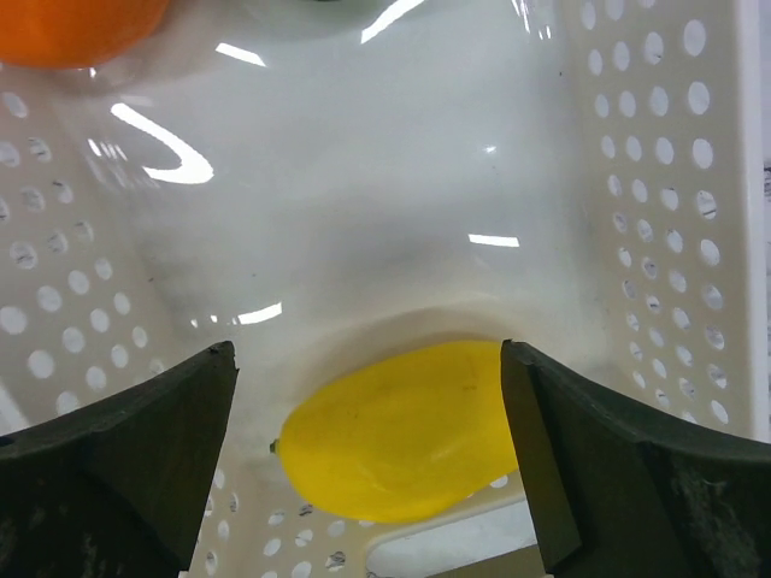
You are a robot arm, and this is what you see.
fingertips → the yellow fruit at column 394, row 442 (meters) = 0.047
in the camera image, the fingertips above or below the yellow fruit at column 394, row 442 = above
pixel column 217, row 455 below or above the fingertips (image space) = below
